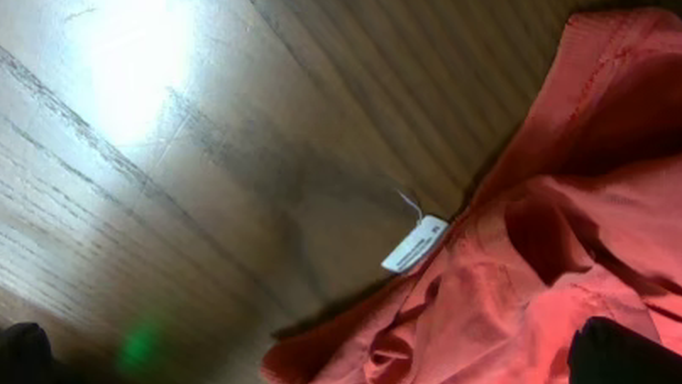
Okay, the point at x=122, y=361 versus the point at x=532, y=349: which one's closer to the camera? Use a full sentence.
Of the point at x=122, y=361 and the point at x=532, y=349, the shallower in depth is the point at x=532, y=349.
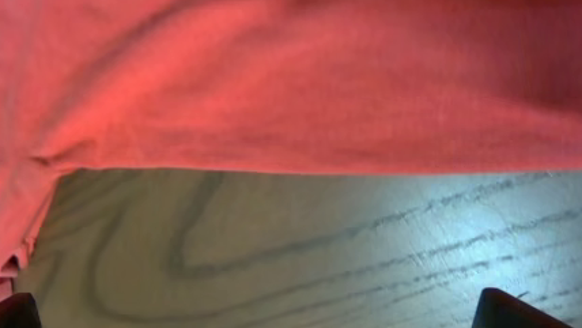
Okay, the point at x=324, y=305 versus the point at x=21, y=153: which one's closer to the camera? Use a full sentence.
Of the point at x=324, y=305 and the point at x=21, y=153, the shallower in depth is the point at x=324, y=305.
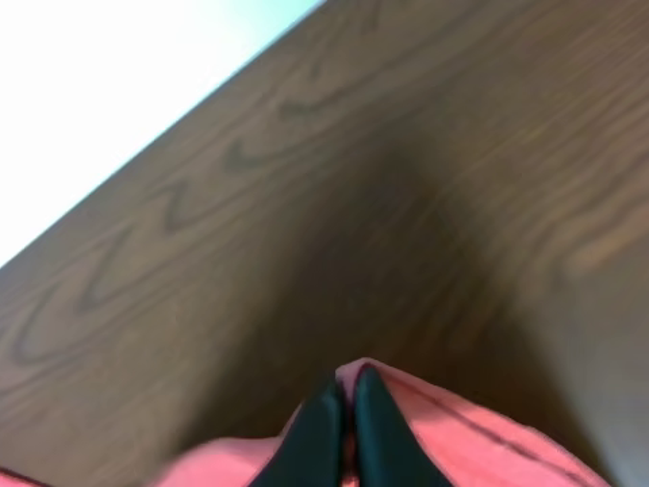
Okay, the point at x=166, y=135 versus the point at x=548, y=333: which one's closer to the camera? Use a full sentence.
Of the point at x=166, y=135 and the point at x=548, y=333, the shallower in depth is the point at x=548, y=333.
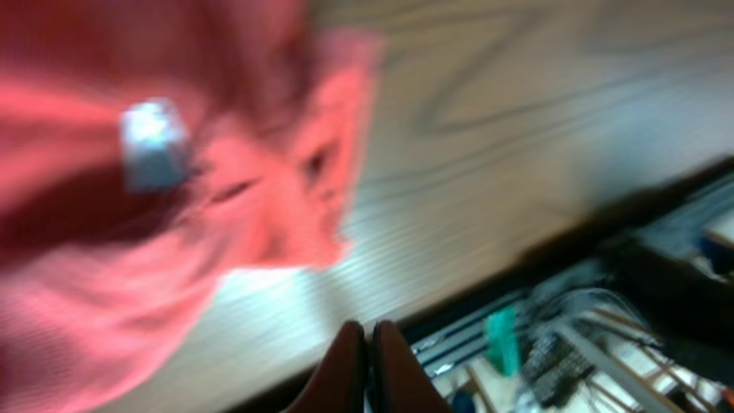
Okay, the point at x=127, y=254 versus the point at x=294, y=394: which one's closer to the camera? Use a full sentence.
Of the point at x=127, y=254 and the point at x=294, y=394, the shallower in depth is the point at x=127, y=254.
